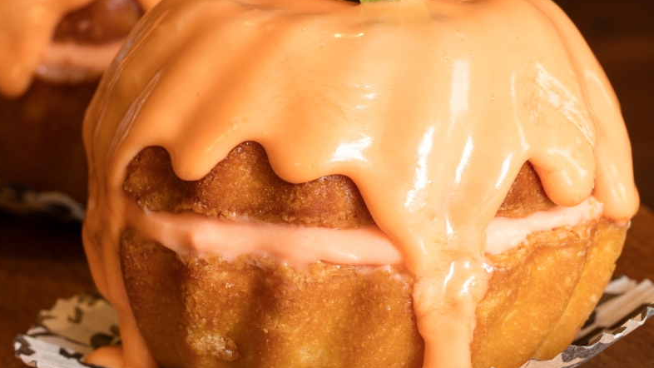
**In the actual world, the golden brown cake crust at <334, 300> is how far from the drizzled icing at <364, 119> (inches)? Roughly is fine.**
Around 1 inch.

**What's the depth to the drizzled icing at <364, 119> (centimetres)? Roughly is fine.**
It's roughly 37 centimetres from the lens.

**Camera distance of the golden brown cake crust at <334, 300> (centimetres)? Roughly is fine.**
37 centimetres or so.

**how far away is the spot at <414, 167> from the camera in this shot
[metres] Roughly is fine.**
0.37 metres, roughly.

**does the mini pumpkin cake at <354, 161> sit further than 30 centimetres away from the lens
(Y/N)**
Y.

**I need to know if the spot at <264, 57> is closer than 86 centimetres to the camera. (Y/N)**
Y.

